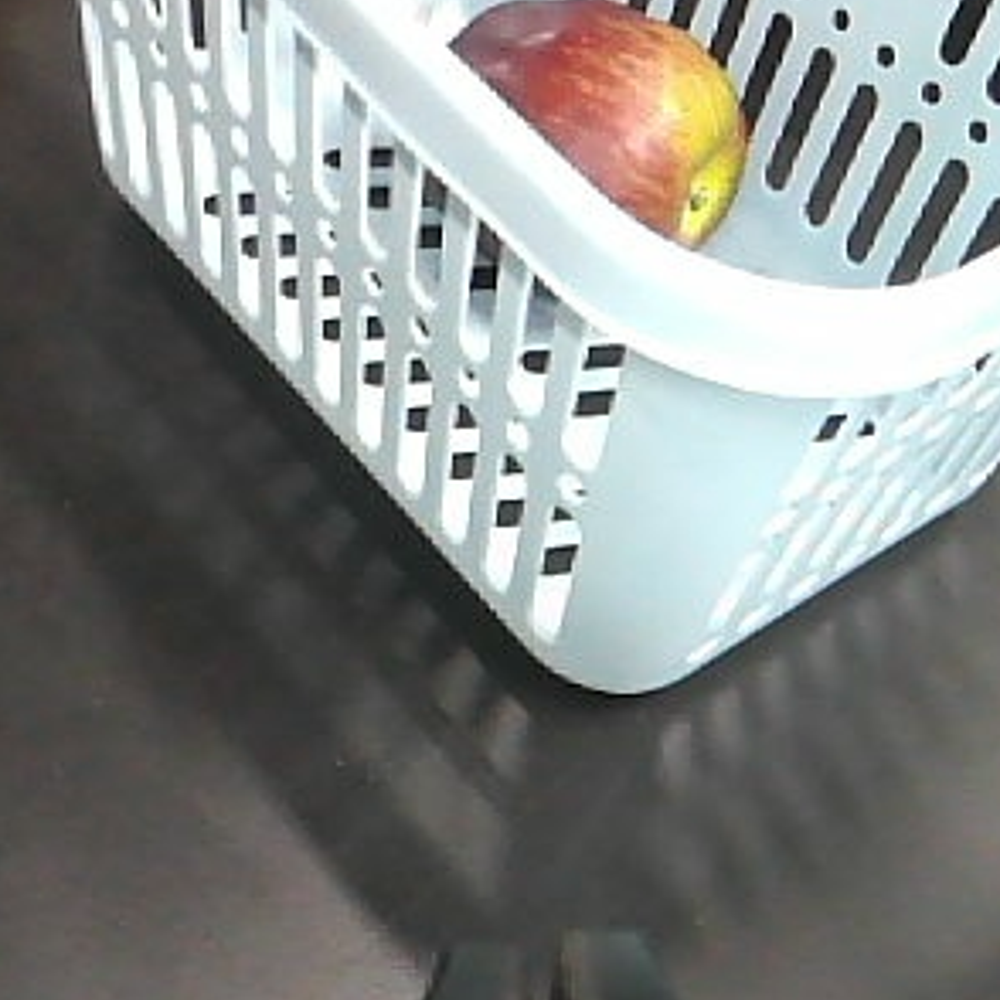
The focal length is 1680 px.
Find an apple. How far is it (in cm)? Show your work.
Position in the image: (617, 86)
Edge pixels: (526, 1), (733, 193)
Apparent size = sqrt((733 - 526)^2 + (193 - 1)^2) = 282 px
Physical size: about 7.2 cm
Depth = focal length * physical size / apparent size = 1680 * 7.2 / 282 = 42.9 cm
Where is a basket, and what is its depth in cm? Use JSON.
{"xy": [964, 69], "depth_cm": 41.7}
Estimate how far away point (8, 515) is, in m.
0.395
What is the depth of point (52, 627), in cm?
37.9
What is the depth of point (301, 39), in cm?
32.1
